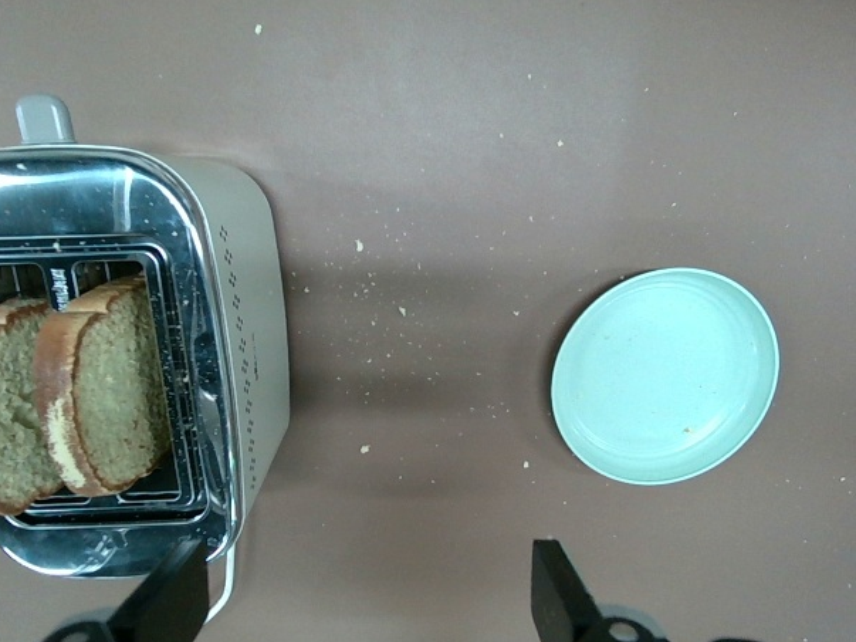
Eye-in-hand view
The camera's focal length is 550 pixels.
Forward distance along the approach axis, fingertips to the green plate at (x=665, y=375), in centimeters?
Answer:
33.0 cm more.
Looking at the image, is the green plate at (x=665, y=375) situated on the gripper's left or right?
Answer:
Right.
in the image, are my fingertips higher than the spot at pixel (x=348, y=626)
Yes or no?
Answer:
Yes.
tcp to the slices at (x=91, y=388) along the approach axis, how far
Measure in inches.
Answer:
3.9 in or so.
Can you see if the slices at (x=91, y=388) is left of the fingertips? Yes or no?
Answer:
Yes.
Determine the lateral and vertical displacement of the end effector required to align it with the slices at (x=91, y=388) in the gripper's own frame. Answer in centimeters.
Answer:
Move the gripper 14.0 cm left and 3.3 cm up.
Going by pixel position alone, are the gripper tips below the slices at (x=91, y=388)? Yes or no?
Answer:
Yes.
